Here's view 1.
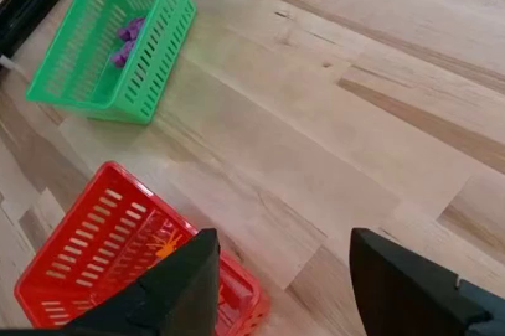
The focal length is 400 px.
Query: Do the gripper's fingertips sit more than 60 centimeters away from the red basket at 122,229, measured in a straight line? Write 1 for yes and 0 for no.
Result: 0
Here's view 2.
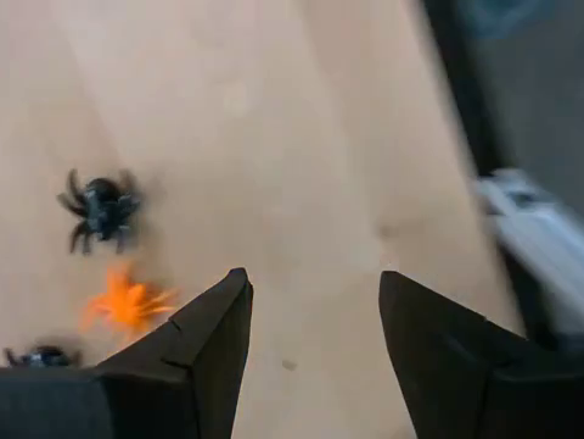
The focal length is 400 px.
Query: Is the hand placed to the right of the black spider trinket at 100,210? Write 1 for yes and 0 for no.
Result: 1
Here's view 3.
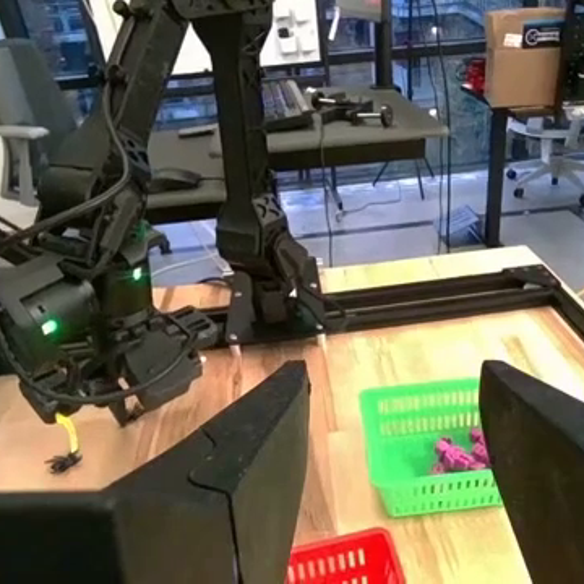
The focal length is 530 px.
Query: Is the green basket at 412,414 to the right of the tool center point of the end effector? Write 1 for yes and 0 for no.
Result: 1
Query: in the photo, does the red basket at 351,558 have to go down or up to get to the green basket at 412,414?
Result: up
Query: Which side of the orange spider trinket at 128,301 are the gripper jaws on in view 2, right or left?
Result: right
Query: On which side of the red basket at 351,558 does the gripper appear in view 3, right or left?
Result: right
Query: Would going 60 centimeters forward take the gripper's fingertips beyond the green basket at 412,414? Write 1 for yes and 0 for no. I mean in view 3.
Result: 1
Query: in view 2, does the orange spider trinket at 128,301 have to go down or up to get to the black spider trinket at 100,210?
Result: up
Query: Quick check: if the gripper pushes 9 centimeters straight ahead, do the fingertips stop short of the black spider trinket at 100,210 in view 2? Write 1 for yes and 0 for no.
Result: 0
